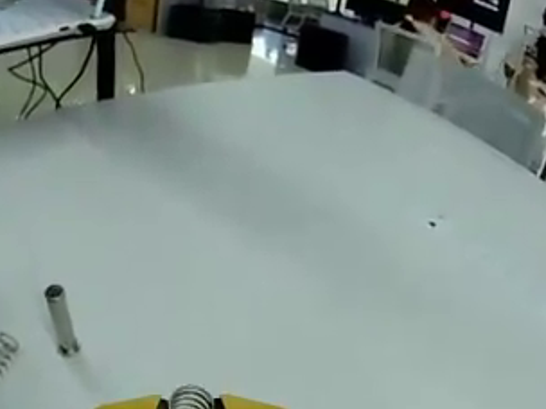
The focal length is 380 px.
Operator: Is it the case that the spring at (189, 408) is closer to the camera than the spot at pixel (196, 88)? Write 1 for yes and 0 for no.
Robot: 1
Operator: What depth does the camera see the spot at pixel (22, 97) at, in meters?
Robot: about 2.160 meters
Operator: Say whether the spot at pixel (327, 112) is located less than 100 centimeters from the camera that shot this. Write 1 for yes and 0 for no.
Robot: 1
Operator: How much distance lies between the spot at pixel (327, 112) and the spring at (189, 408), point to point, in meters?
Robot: about 0.690 meters
